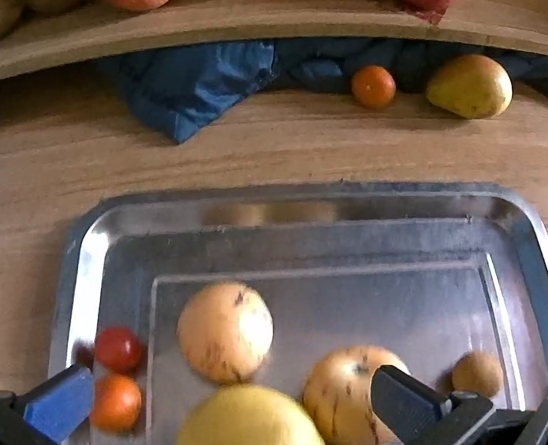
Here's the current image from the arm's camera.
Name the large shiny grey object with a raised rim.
It is a metal tray.
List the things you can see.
There is a metal tray, several round fruits or vegetables, a pear, a dark blue cloth, a wooden shelf and parts of a gripper.
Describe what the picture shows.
A gripper reaches over a metal tray of round fruit-like items on a wooden surface, with more produce and a dark blue cloth behind it.
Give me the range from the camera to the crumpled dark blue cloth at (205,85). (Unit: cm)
29.6
